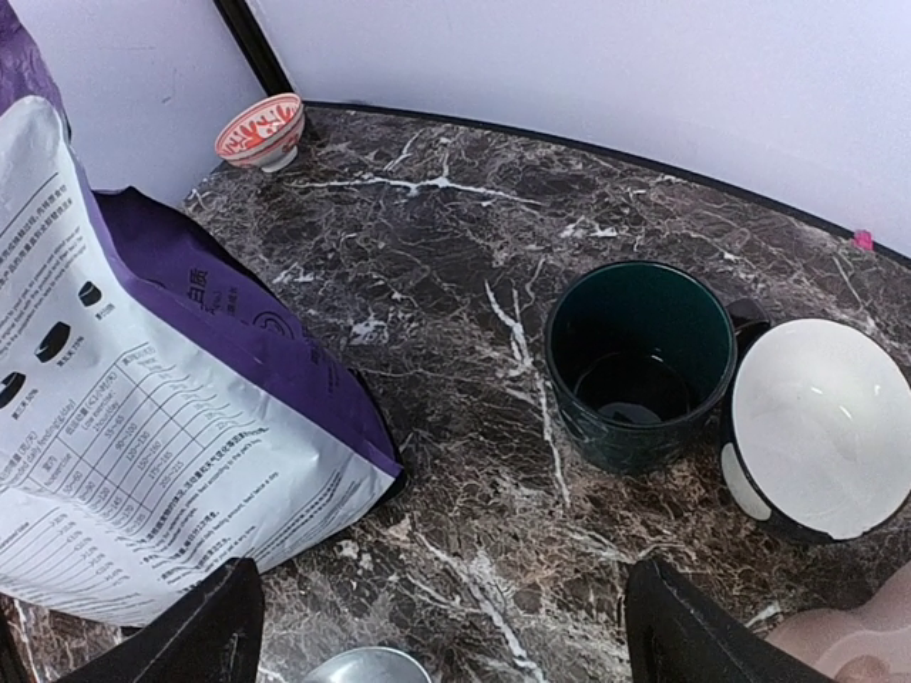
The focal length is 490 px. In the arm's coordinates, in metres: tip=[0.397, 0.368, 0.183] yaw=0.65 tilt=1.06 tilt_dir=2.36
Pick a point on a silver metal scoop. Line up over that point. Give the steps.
Silver metal scoop: pixel (365, 665)
Spot straight below the gripper: (524, 615)
Offset right in the image ~ -0.067 m
Offset up in the image ~ -0.025 m
Image right, in the arm's axes = (cos(yaw), sin(yaw)) = (cos(0.65), sin(0.65)) = (0.796, 0.605)
Image up, in the arm's axes = (-sin(yaw), cos(yaw)) = (-0.605, 0.796)
Move = offset right * image right + offset up * image up = -0.067 * (0.796, 0.605) + (-0.025) * (-0.605, 0.796) = (-0.038, -0.060) m
Target = tip + move = (0.397, 0.368) + (-0.038, -0.060) = (0.359, 0.308) m
Distance to move = sqrt((-0.038)**2 + (-0.060)**2) = 0.071 m
Lined up to begin with (within 0.02 m)? 0.071 >= 0.02, so no
